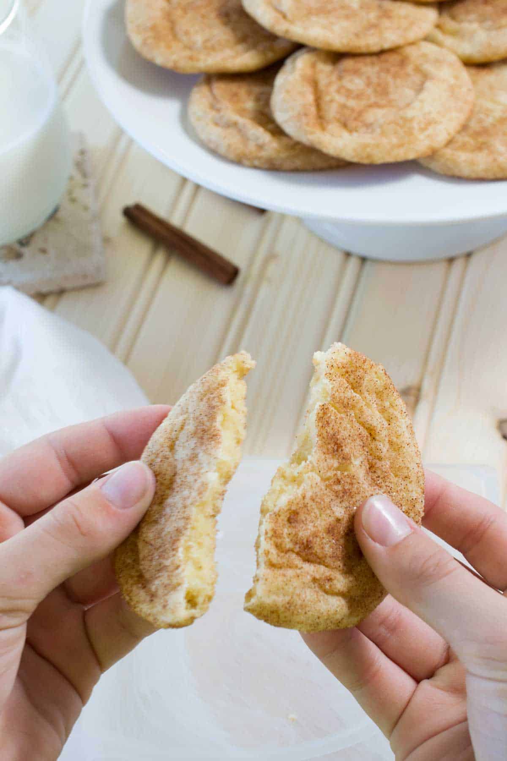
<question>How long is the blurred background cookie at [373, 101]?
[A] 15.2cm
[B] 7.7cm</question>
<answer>[B]</answer>
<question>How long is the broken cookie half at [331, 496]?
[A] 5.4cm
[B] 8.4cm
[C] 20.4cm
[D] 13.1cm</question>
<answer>[B]</answer>
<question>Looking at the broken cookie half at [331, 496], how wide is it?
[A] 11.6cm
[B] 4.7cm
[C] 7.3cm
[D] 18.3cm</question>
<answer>[B]</answer>
